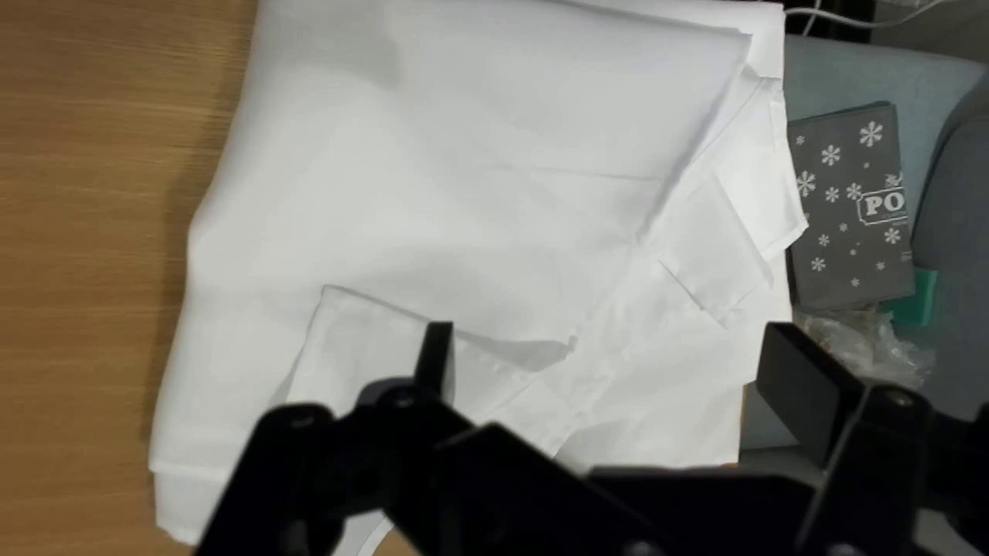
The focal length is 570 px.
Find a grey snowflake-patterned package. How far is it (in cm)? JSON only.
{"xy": [850, 216], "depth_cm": 81.6}
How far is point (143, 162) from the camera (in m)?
0.35
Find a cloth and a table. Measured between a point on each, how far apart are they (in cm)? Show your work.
Cloth: at (433, 194), depth ≈ 36.4 cm
Table: at (86, 271), depth ≈ 35.8 cm
Gap across the image ≈ 22.4 cm
Depth gap = 36.4 − 35.8 = 0.6 cm
Distance = √(gap across the image² + depth gap²) = √(22.4² + 0.6²) = 22.4 cm
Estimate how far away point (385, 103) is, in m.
0.34
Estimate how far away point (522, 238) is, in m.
0.38
